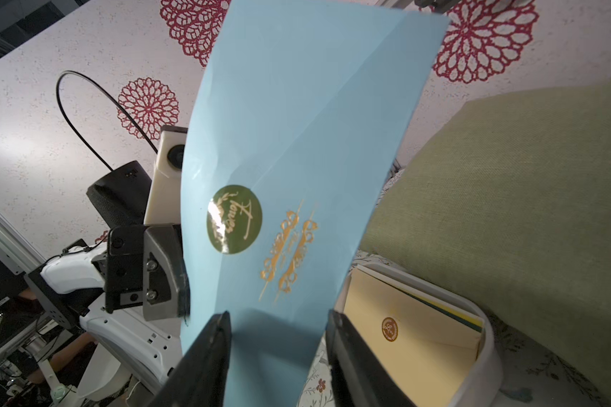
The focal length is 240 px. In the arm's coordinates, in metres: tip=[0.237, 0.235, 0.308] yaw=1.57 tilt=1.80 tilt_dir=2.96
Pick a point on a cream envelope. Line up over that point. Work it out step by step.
Cream envelope: at (409, 338)
Spot straight below the gripper: (279, 328)
Error right in the picture ≈ 0.038 m
Error up in the picture ≈ 0.201 m (measured in the arm's xy plane; from this camera angle, the point appears below the landing spot)
Picture right, in the arm's axes = (cos(yaw), sin(yaw)) = (cos(1.57), sin(1.57)) = (0.001, 1.000)
Picture up, in the arm's axes = (-sin(yaw), cos(yaw)) = (-1.000, 0.001)
Move = error right × picture right + error up × picture up = 0.038 × (0.001, 1.000) + 0.201 × (-1.000, 0.001) = (-0.201, 0.038) m
Goal = tip + move = (0.237, 0.235) + (-0.201, 0.038) = (0.036, 0.273) m
Length of the move = √((-0.201)² + 0.038²) = 0.205 m
Lined up already (within 0.02 m)? 0.205 ≥ 0.02, so no
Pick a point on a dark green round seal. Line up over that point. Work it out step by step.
Dark green round seal: at (234, 220)
Spot straight below the gripper: (279, 328)
Error right in the picture ≈ 0.006 m (measured in the arm's xy plane; from this camera angle, the point appears left of the landing spot)
Error up in the picture ≈ 0.019 m
Picture right, in the arm's axes = (cos(yaw), sin(yaw)) = (cos(1.57), sin(1.57)) = (0.001, 1.000)
Picture up, in the arm's axes = (-sin(yaw), cos(yaw)) = (-1.000, 0.001)
Move = error right × picture right + error up × picture up = 0.006 × (0.001, 1.000) + 0.019 × (-1.000, 0.001) = (-0.019, 0.006) m
Goal = tip + move = (0.237, 0.235) + (-0.019, 0.006) = (0.218, 0.241) m
Length of the move = √((-0.019)² + 0.006²) = 0.01992 m
Lined up already (within 0.02 m)? 0.01992 < 0.02, so yes
